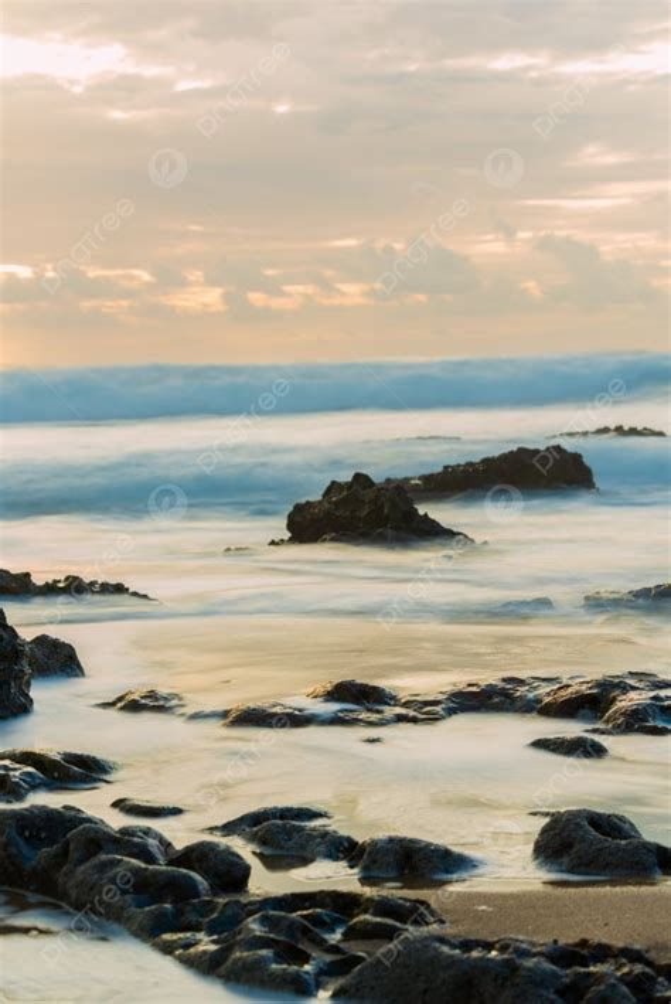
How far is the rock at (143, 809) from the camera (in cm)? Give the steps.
Opposite edges: (111, 803), (182, 815)
True size: about 34.5 cm
Size in pixels = sqrt((182 - 111)^2 + (815 - 803)^2) = 72 px
Focal length: about 1550 px
Depth = focal length * true size / size in pixels = 1550 * 34.5 / 72 = 742.7 cm
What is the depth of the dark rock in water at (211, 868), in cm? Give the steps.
Opposite edges: (176, 850), (245, 890)
True size: about 31.9 cm
Size in pixels = sqrt((245 - 176)^2 + (890 - 850)^2) = 80 px
Depth = focal length * true size / size in pixels = 1550 * 31.9 / 80 = 618.1 cm
